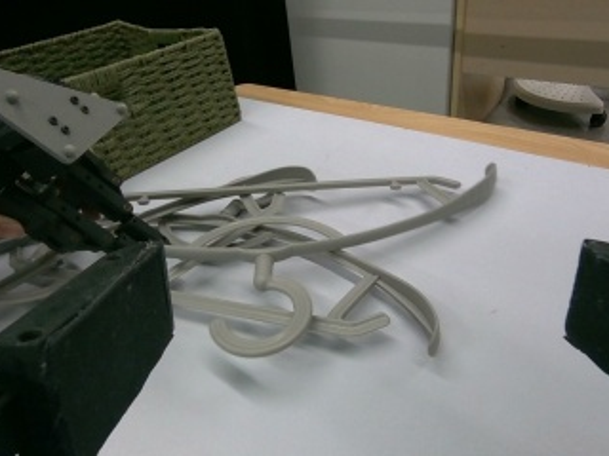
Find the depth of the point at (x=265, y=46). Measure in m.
1.526 m.

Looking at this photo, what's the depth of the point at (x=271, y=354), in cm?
25.5 cm.

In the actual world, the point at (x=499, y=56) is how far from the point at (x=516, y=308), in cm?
130.1 cm.

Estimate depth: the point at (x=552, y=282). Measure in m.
0.276 m.

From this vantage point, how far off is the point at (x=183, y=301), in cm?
30.3 cm.

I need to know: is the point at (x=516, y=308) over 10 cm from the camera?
Yes.

